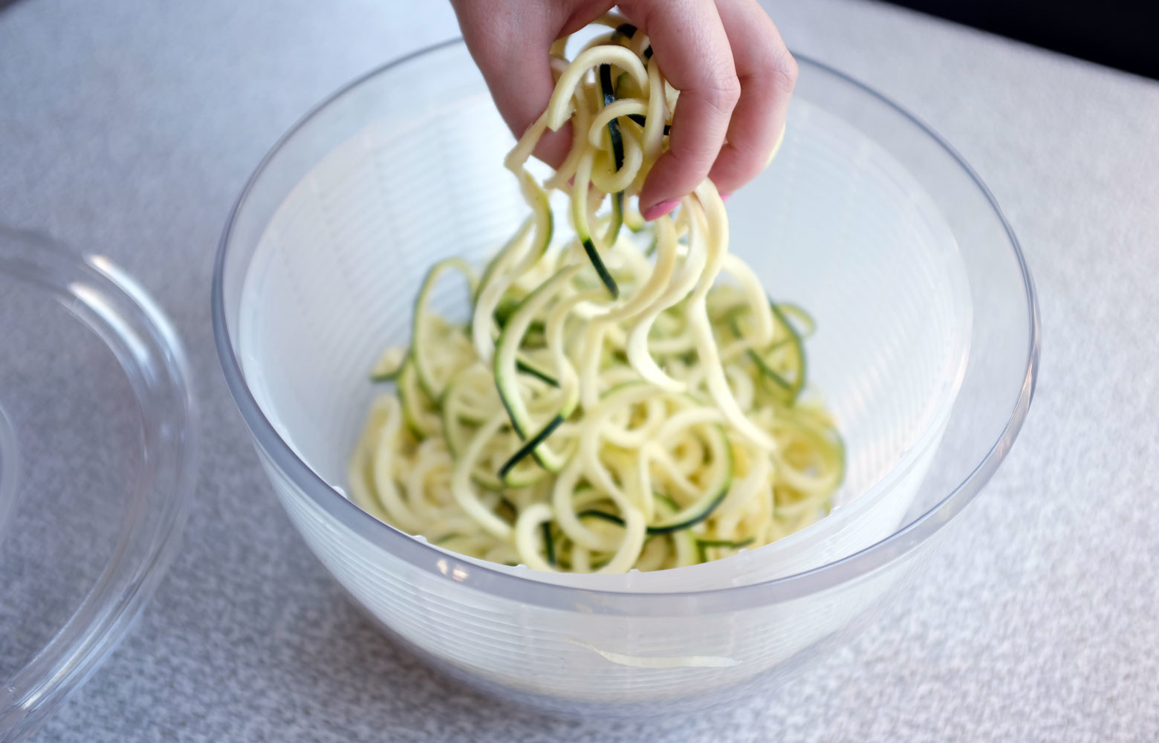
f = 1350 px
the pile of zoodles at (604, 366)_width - 0.176 metres.
